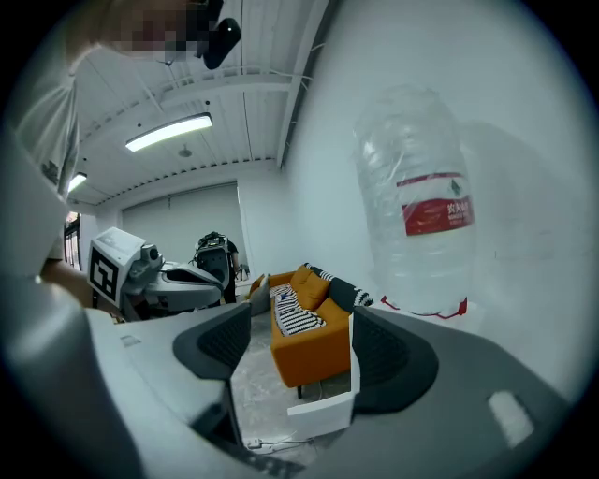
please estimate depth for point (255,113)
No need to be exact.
1.6 m
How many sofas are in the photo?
There is one sofa.
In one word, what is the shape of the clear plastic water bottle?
Cylindrical
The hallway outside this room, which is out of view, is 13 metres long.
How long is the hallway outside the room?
13 metres
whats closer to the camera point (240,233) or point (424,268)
Point (424,268)
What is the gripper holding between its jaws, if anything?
Nothing
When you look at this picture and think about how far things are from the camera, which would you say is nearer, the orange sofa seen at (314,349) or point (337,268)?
The orange sofa seen at (314,349)
